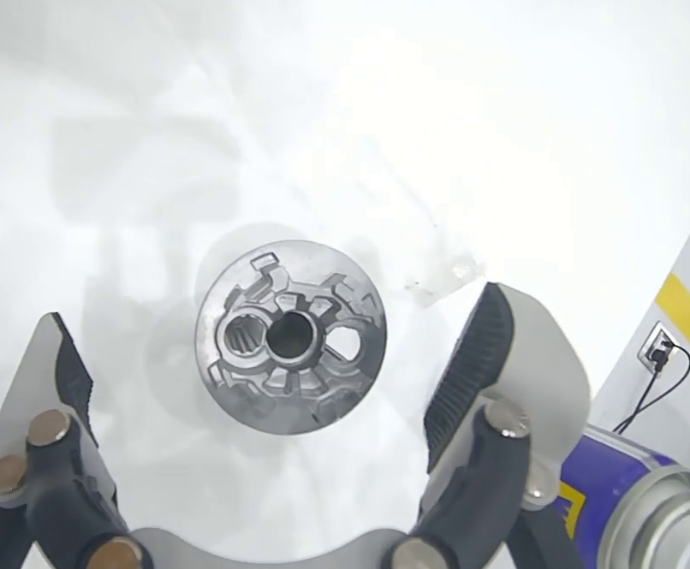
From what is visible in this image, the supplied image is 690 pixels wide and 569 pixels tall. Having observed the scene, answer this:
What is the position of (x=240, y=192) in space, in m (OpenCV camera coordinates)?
(-0.043, -0.035, 0.166)

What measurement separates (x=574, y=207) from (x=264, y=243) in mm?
158

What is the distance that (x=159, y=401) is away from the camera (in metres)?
0.165

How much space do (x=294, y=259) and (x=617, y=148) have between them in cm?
19.9

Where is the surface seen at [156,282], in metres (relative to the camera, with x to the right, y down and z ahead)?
(-0.076, 0.002, 0.159)

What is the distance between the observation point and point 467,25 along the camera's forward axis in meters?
0.190

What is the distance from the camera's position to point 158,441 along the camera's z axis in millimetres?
167

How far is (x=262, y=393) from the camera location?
0.396 ft

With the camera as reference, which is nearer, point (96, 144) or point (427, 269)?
point (96, 144)

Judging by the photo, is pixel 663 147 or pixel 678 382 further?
pixel 678 382

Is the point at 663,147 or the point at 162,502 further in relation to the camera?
the point at 663,147

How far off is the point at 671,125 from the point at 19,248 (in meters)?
0.324

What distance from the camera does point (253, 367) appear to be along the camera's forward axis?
120 millimetres

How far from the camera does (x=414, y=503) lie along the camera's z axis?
0.212 meters

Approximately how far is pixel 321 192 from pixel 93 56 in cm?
10.3

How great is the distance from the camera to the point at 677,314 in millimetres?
1208

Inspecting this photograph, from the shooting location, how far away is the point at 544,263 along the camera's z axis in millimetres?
220

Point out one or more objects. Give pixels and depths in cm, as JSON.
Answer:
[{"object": "table", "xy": [437, 32], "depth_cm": 18.5}, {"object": "metal hub", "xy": [290, 362], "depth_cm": 12.3}]
